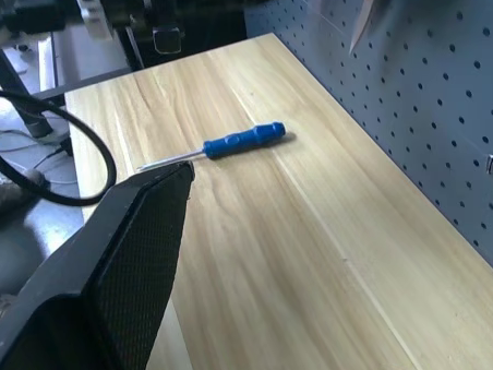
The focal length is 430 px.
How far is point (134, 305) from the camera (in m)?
0.07
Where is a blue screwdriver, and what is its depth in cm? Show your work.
Pixel: (267, 133)
Opposite edges: (137, 170), (284, 128)
Span in the image = √((284 - 137)² + (170 - 128)²) = 153 px
Actual span ≈ 15.8 cm
Distance = focal length × actual span / span in the image = 430 × 15.8 / 153 = 44.4 cm
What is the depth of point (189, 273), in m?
0.35
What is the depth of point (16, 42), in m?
0.22
